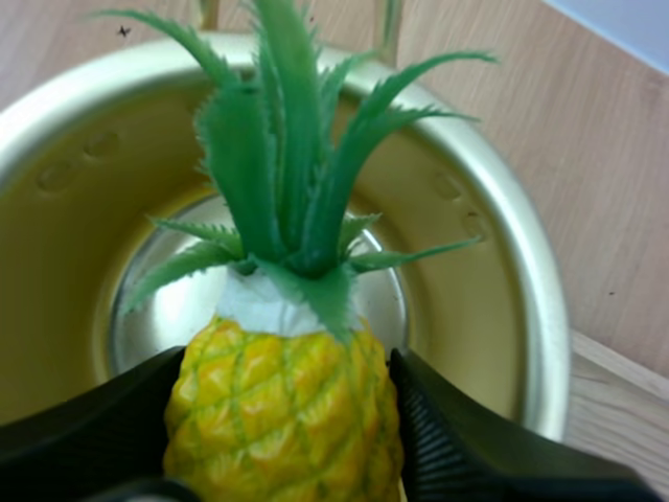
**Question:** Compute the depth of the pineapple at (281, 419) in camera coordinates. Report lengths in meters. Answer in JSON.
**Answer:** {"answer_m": 0.081}

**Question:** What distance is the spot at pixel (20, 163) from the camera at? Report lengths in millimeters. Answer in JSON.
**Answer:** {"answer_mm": 94}

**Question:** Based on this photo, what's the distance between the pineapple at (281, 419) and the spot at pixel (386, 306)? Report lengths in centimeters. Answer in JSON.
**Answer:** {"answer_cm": 9.5}

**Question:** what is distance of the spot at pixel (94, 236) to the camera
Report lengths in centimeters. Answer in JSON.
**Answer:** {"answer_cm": 13.5}

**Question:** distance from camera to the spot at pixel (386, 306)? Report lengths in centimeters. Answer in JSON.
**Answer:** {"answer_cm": 17.0}

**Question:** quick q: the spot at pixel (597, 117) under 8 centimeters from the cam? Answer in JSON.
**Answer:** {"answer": false}

